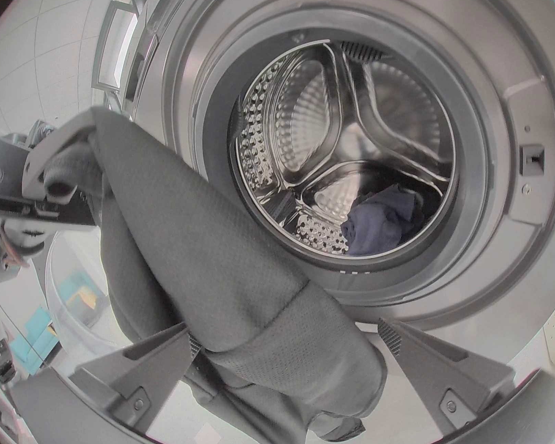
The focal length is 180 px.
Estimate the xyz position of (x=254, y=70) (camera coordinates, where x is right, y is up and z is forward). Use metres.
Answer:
(-0.028, 0.168, 0.161)

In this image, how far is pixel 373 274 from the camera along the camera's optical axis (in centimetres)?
21.8

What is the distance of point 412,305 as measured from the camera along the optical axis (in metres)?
0.156

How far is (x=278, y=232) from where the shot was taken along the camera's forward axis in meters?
0.325

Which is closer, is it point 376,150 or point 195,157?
point 195,157

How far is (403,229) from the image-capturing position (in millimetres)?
265

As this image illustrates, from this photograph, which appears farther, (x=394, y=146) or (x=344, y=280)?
(x=394, y=146)

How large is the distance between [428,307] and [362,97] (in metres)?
0.381

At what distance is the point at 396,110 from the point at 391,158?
10.3 centimetres

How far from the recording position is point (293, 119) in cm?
41.7

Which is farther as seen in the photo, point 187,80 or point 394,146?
point 394,146

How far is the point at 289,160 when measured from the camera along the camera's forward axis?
1.625 ft

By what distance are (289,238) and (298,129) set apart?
0.945 feet

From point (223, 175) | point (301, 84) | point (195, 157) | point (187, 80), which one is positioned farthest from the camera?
point (301, 84)

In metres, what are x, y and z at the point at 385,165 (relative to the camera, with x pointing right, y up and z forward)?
(0.238, 0.129, 0.344)

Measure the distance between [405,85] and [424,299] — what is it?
38.2 centimetres

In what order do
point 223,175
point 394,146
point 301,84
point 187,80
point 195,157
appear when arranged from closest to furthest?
1. point 187,80
2. point 195,157
3. point 223,175
4. point 394,146
5. point 301,84

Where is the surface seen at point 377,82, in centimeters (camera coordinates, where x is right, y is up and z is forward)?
(19.6, 28.8, 27.1)

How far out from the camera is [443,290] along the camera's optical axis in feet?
0.407

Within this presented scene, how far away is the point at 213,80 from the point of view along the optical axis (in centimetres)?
14.3

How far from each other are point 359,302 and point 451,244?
5.34 inches

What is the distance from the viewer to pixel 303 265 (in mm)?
292

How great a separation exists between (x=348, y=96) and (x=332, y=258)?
1.078 ft
